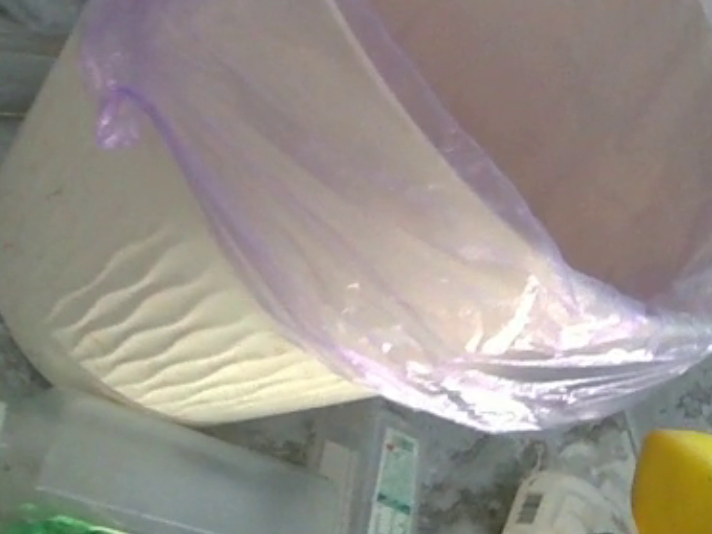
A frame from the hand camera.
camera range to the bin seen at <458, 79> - 421 millimetres.
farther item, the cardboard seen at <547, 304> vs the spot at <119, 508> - No cardboard in view.
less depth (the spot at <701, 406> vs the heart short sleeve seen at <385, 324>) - No heart short sleeve in view.
